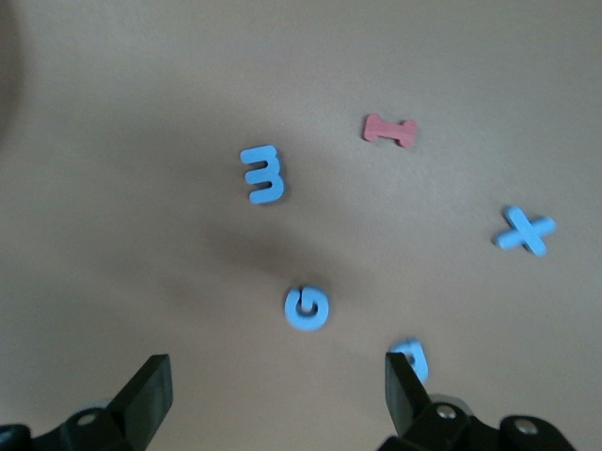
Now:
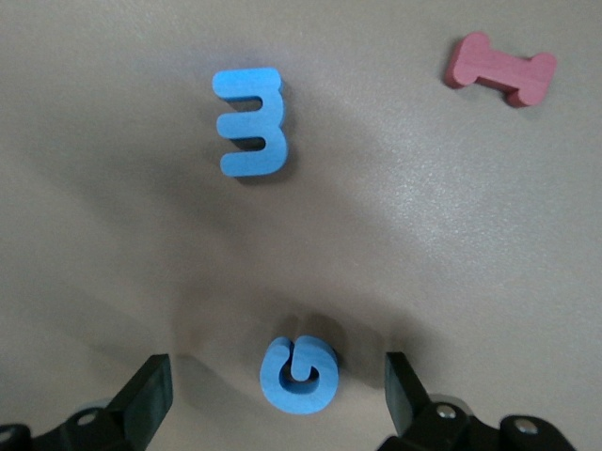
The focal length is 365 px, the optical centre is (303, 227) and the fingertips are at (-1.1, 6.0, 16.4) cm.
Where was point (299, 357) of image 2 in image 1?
[305, 297]
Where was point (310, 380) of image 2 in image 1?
[313, 310]
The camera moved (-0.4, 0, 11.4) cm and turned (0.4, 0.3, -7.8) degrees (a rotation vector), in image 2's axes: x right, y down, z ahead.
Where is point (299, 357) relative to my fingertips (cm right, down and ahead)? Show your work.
Match in image 1: (305, 297)
Lens distortion: small
With the camera's turn undone = (305, 297) rotated by (-0.4, -0.3, 7.8) degrees = (293, 299)
Shift in y = 299 − 357 = -58 px
Pixels from centre = 299 − 227 = 72 px
Depth = (focal length × move down − pixels from centre × move ahead) / shift = (365 × 0 − 72 × 11.4) / (-58) = (0 − 820.8) / (-58) = -820.8 / (-58) = 14.2 cm
Right of the camera = (x − centre x) × depth / focal length = (299 − 303) × 14.2 / 365 = -0.2 cm
Down from the camera = (y − centre y) × depth / focal length = (357 − 227) × 14.2 / 365 = 5.1 cm
From the fingertips = (right, down, depth) − fingertips = (-0.2, 5.1, 14.2) − (-1.1, 6.0, 16.4) = (0.9, -0.9, -2.2) cm
Would closing now pinch that exact spot? maybe
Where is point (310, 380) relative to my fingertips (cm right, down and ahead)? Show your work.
Match in image 1: (313, 310)
Lens distortion: small
With the camera's turn undone = (313, 310) rotated by (-0.4, -0.3, 7.8) degrees = (300, 313)
Shift in y = 313 − 380 = -67 px
Pixels from centre = 313 − 227 = 86 px
Depth = (focal length × move down − pixels from centre × move ahead) / shift = (365 × 0 − 86 × 11.4) / (-67) = (0 − 980.4) / (-67) = -980.4 / (-67) = 14.6 cm
Right of the camera = (x − centre x) × depth / focal length = (310 − 303) × 14.6 / 365 = 0.3 cm
Down from the camera = (y − centre y) × depth / focal length = (380 − 227) × 14.6 / 365 = 6.1 cm
From the fingertips = (right, down, depth) − fingertips = (0.3, 6.1, 14.6) − (-1.1, 6.0, 16.4) = (1.4, 0.1, -1.8) cm
Would closing now pinch that exact spot? yes
